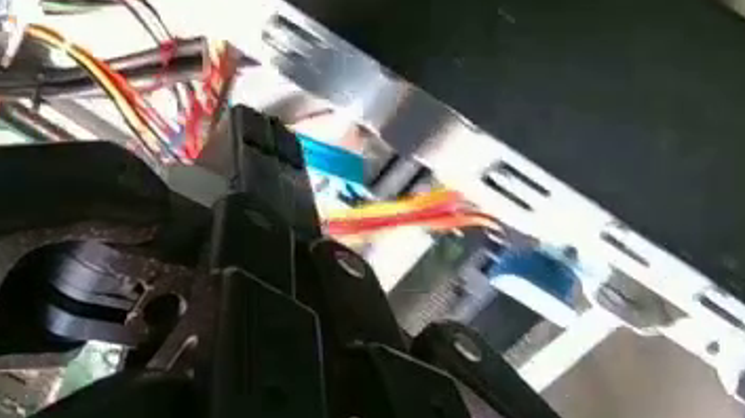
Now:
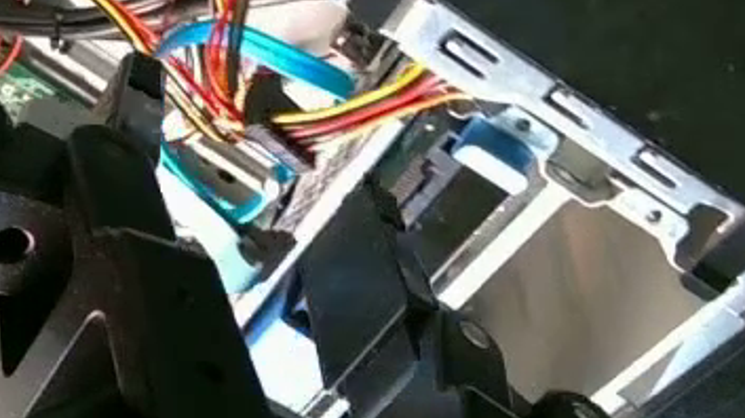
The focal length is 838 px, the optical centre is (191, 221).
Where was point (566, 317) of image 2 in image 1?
hidden
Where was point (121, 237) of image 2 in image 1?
on the gripper
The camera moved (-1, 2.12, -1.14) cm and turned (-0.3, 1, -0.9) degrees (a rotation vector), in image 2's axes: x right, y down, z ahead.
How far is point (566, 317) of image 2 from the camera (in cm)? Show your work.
In image 1: hidden, so can't triangulate
Depth by eye ≈ 28.0 cm
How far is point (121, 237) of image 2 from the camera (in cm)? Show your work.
In image 1: it moves with the camera, so can't triangulate
Depth by eye ≈ 9.3 cm
